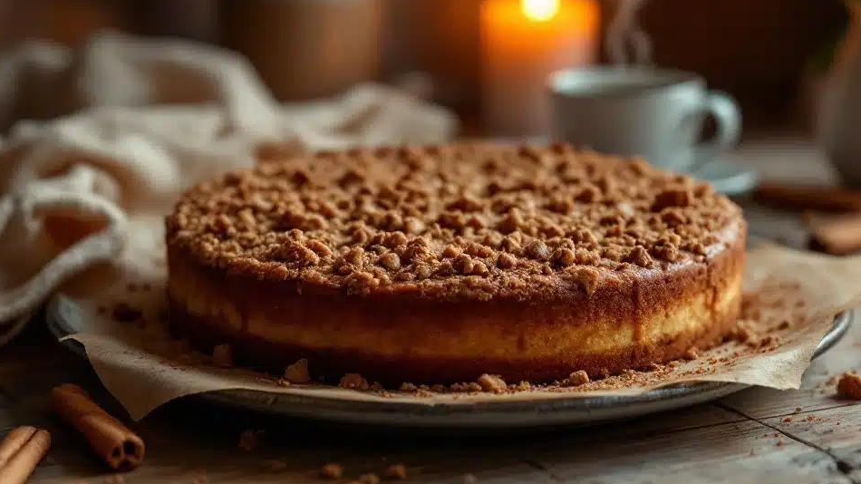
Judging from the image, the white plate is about 28.8 centimeters long.
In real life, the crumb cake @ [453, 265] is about 22.9 centimeters long.
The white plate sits 80.4 centimeters from the camera.
